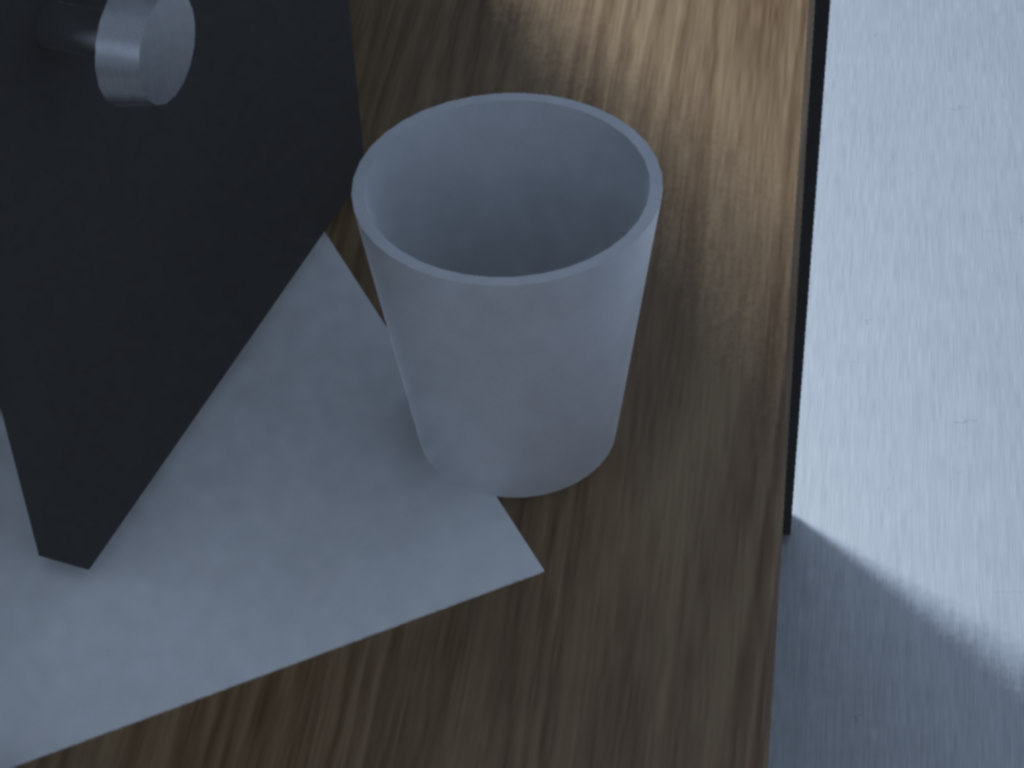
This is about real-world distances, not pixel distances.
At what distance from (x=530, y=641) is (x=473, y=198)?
0.115 m

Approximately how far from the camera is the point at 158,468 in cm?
57.3

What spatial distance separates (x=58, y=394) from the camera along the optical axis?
51.3cm

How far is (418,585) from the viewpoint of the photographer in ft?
1.789

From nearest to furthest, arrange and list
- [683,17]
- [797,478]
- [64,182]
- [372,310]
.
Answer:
[64,182] < [372,310] < [683,17] < [797,478]

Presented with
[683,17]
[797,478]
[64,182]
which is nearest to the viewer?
[64,182]

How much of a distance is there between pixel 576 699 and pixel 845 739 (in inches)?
34.60

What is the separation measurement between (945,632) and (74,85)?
1030 mm

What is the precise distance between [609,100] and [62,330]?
235 millimetres

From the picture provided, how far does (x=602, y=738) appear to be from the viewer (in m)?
0.510

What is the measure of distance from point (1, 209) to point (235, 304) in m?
0.128

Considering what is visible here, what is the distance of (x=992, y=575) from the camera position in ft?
4.784

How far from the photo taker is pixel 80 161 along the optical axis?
1.635ft

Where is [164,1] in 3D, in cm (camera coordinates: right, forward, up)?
(-7.1, 45.9, 7.8)

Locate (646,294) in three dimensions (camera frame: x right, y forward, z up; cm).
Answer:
(3.7, 62.2, 2.5)

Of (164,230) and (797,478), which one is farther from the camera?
(797,478)

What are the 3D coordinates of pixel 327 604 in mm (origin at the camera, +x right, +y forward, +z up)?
(-44, 542, -53)

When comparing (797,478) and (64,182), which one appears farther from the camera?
(797,478)

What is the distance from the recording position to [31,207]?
19.01 inches

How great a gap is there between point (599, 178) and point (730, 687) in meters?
0.130

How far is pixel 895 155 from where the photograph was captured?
1785 millimetres

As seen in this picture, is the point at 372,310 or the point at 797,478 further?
the point at 797,478

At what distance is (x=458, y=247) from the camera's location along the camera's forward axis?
1.885 feet
